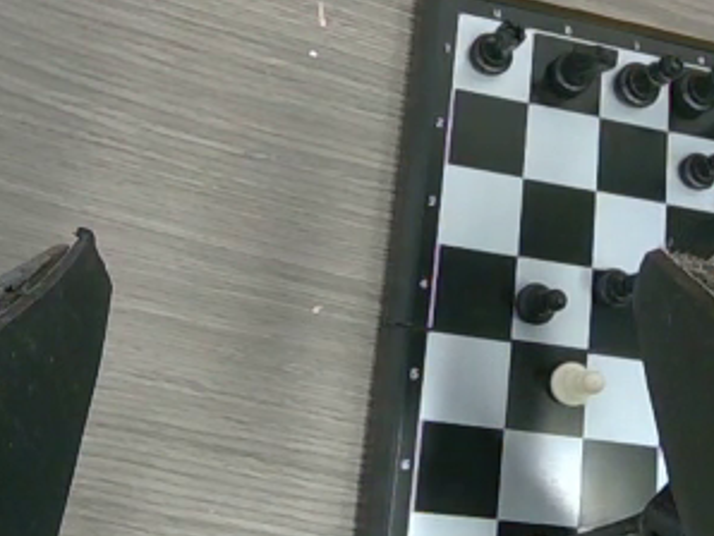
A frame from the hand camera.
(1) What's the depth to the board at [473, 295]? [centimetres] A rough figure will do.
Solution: 35 centimetres, roughly.
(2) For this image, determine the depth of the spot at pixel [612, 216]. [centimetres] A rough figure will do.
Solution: I'd estimate 37 centimetres.
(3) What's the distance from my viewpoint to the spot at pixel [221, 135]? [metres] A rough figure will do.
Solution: Close to 0.35 metres.
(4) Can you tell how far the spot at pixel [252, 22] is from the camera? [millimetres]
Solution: That's 364 millimetres.
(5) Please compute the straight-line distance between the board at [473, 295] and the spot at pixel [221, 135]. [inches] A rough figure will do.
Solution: About 4 inches.
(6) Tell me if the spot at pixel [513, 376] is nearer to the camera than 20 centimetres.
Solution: no
